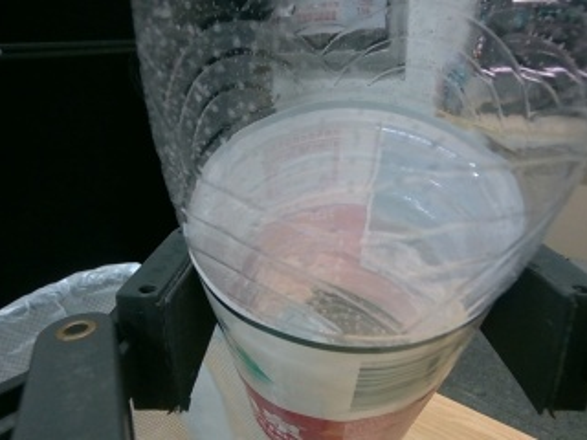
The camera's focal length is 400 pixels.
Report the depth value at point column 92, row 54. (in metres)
Looks like 1.31 m.
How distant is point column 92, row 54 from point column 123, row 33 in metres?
It comes to 0.14 m.
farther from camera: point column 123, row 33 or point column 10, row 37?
It's point column 123, row 33.
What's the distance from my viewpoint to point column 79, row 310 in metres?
It's roughly 0.31 m from the lens.
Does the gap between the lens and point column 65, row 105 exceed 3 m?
no
